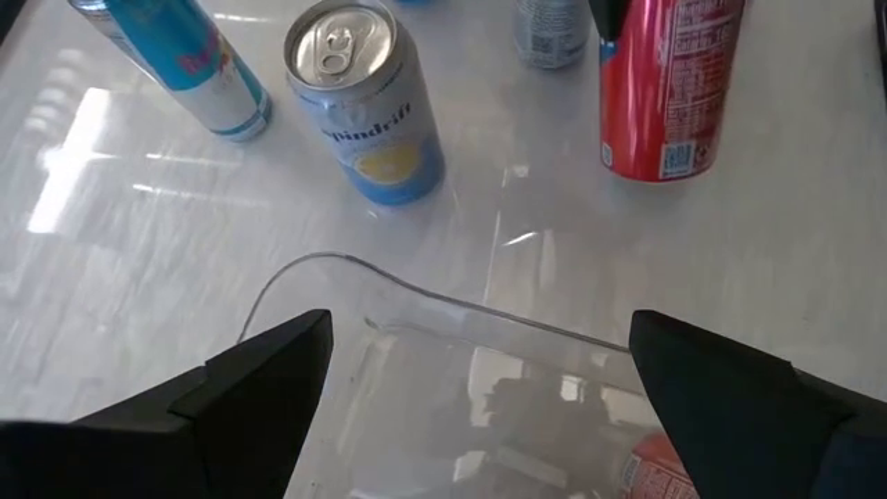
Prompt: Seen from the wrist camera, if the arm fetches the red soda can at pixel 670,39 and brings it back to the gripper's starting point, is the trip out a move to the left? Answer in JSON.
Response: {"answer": "no"}

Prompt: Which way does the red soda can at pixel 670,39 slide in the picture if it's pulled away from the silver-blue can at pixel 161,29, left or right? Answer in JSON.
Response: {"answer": "right"}

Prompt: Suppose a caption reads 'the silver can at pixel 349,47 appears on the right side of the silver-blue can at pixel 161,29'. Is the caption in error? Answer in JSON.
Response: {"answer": "no"}

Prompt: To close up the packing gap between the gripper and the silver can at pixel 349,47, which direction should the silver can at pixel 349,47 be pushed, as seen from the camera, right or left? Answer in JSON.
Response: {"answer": "right"}

